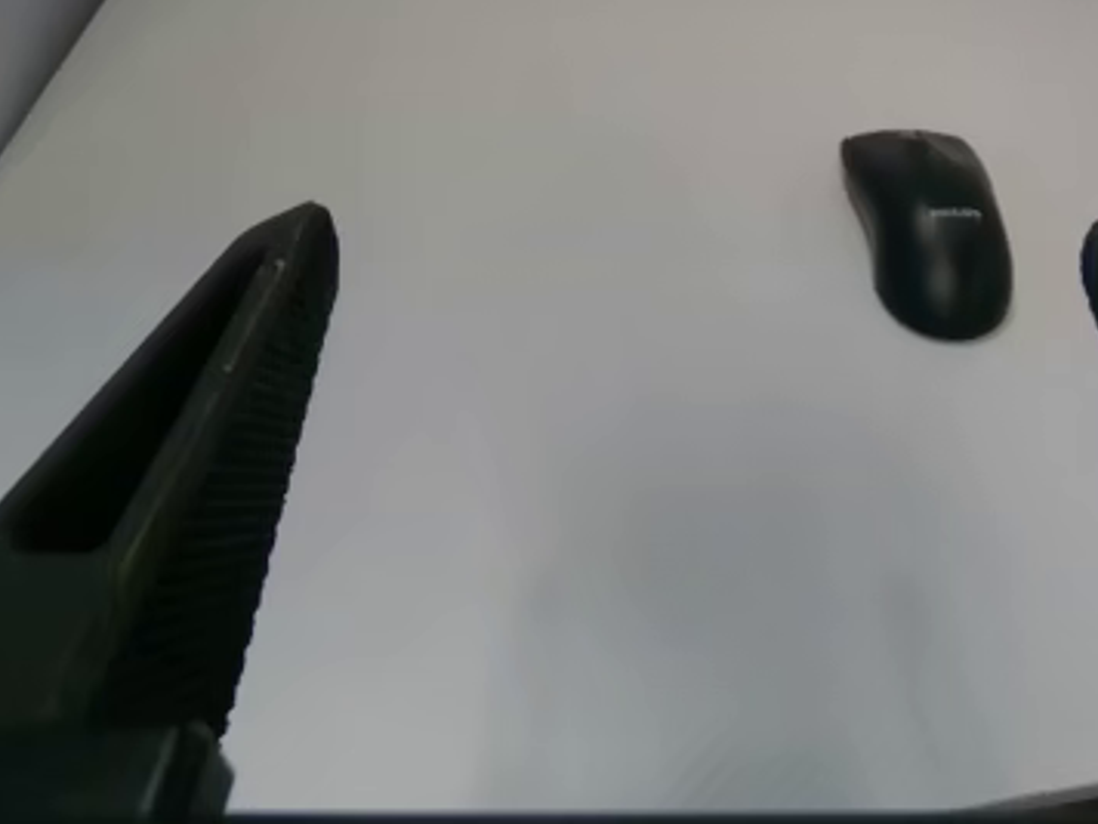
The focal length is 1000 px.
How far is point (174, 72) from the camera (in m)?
0.49
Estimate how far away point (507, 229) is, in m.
0.43
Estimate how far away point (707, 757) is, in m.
0.28
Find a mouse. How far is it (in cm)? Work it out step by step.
Location: (914, 174)
Edge pixels: (870, 250), (998, 212)
Size in pixels = sqrt((998 - 870)^2 + (250 - 212)^2) = 134 px
True size: about 5.2 cm
Distance from the camera = focal length * true size / size in pixels = 1000 * 5.2 / 134 = 38.8 cm
